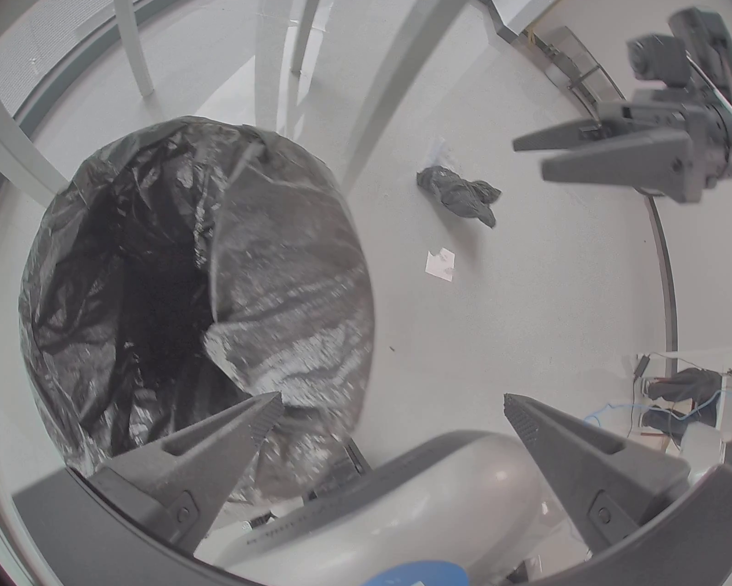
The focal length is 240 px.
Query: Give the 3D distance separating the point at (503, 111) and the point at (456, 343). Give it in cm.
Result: roughly 86.5 centimeters
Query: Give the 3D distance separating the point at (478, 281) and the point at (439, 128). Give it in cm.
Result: roughly 40.4 centimeters
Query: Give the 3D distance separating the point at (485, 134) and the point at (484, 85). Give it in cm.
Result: roughly 33.7 centimeters
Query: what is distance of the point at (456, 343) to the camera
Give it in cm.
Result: roughly 43.6 centimeters
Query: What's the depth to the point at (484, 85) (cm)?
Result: roughly 64.7 centimeters
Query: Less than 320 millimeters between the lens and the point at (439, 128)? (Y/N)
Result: N
